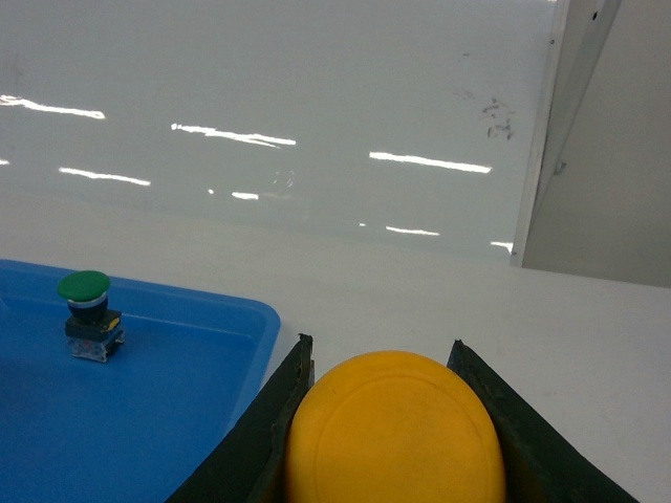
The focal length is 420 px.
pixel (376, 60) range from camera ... 0.608 m.
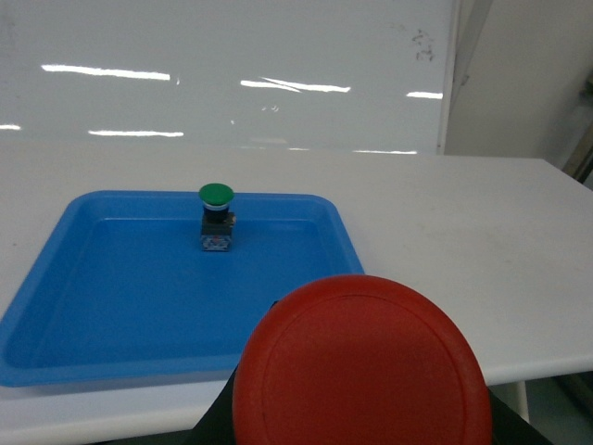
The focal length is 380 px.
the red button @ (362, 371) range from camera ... 0.069 m.
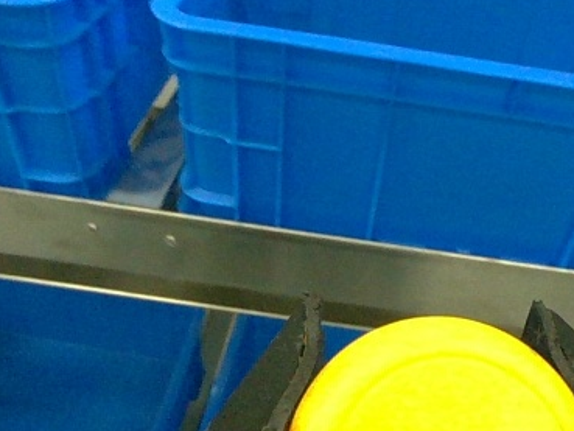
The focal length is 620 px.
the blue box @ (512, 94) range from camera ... 0.312 m.
